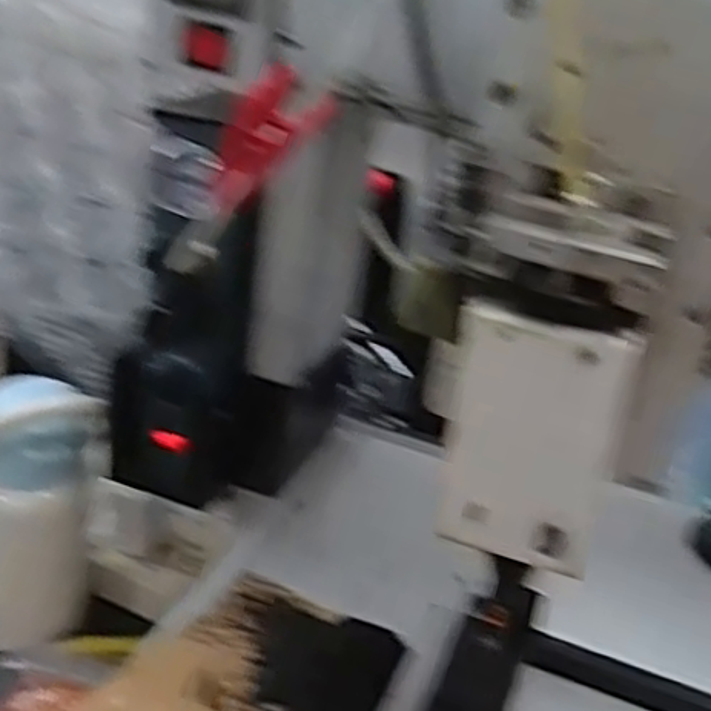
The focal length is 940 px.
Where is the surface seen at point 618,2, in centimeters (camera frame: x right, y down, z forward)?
(10.1, -13.6, 35.5)

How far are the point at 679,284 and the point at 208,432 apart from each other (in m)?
0.306

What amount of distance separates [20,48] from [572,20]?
0.647 m

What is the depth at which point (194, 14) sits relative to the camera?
0.493 m

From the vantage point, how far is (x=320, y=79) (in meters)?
0.476

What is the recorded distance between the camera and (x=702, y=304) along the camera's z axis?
0.374 meters

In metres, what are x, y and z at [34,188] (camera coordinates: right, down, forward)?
(-0.249, -0.130, 0.724)

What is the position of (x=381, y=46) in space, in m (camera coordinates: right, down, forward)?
(0.013, -0.151, 0.451)

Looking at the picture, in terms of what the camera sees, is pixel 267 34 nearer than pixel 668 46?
No

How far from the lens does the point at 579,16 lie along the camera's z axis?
0.361 metres

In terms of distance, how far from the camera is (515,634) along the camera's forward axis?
15.76 inches

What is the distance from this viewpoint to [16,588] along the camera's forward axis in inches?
25.57

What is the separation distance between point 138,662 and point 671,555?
1.027ft

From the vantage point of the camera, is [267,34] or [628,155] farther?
[267,34]

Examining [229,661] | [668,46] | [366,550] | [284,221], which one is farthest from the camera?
[366,550]

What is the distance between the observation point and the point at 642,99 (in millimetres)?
360

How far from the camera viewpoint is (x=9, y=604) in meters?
0.654

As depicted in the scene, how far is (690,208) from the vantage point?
0.363m

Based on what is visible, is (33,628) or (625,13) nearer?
(625,13)

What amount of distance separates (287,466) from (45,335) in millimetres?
208

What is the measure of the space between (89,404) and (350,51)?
290 millimetres

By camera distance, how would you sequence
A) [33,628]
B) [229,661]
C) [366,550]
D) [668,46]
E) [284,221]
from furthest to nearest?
[33,628] > [366,550] > [284,221] > [229,661] > [668,46]

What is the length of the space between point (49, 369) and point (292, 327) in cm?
21.0
